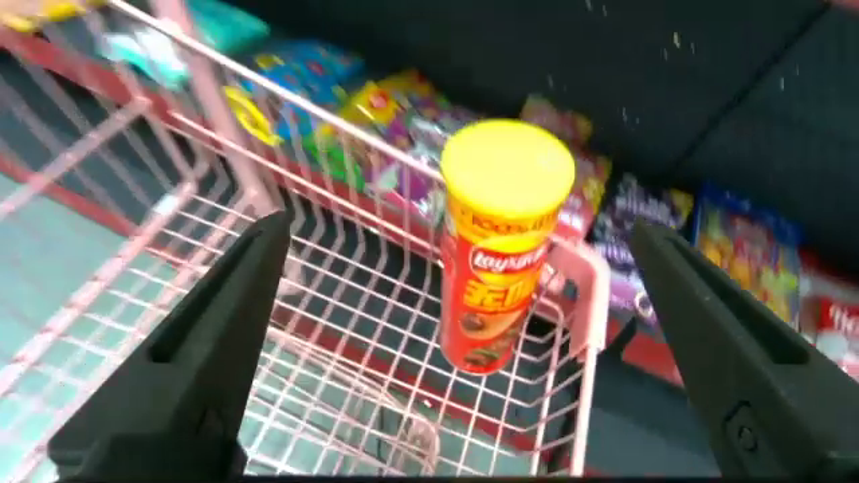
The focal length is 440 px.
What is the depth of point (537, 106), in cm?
68.6
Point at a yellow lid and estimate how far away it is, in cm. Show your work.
Position in the image: (508, 167)
Edge pixels: (440, 169), (573, 169)
Size in the image = 573 − 440 = 133 px
Real size ≈ 6.8 cm
Distance from the camera = focal length × real size / size in the image = 440 × 6.8 / 133 = 22.5 cm
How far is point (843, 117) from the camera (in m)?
0.537
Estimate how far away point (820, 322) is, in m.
0.560
